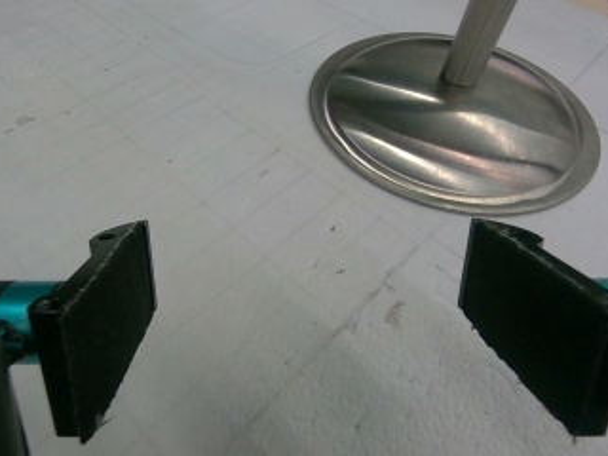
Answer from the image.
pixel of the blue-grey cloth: blue-grey cloth not visible
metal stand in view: yes
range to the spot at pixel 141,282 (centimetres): 9.0
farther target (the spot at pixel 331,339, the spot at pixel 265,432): spot at pixel 331,339
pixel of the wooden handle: not in view
